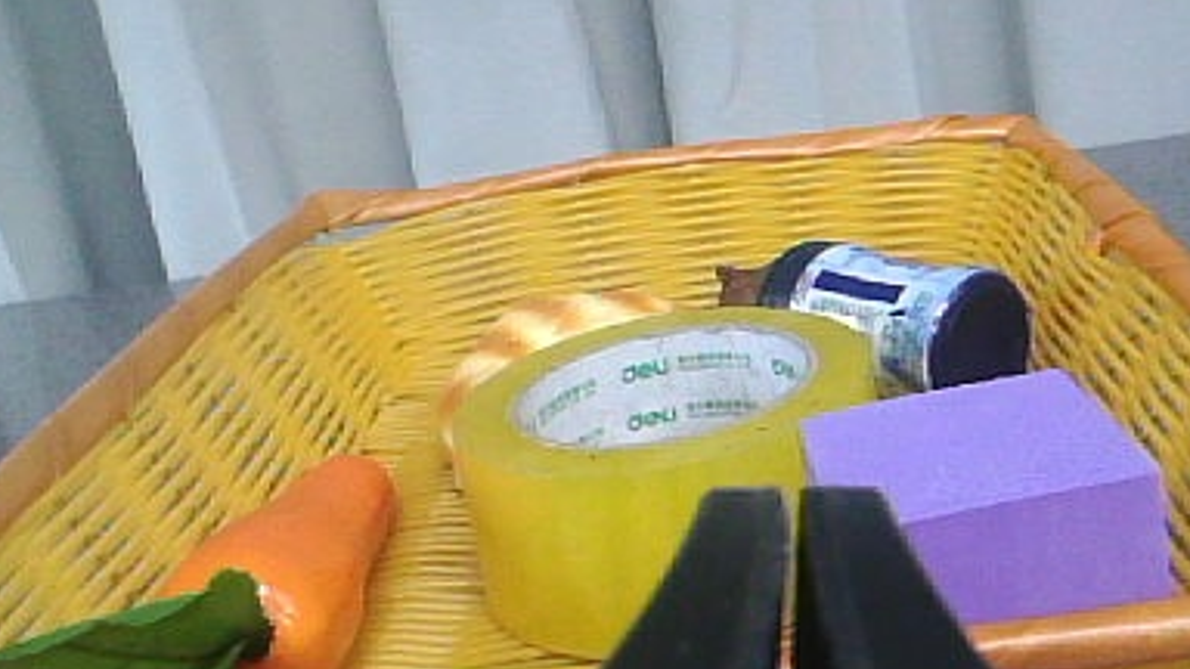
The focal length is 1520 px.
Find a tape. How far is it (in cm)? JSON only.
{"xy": [621, 466], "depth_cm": 34.9}
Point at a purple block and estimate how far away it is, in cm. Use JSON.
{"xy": [987, 490], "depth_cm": 29.1}
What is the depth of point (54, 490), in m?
0.36
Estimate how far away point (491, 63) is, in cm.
74.4
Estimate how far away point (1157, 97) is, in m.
0.76
